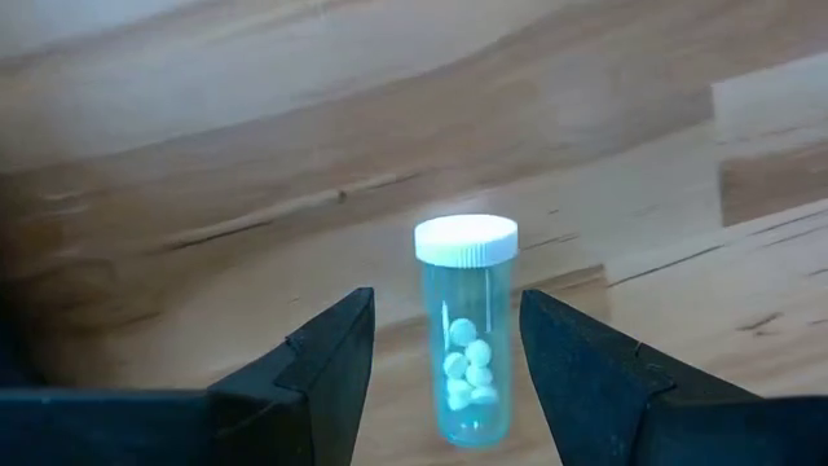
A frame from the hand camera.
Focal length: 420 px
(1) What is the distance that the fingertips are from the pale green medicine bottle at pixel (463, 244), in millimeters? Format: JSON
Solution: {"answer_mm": 17}
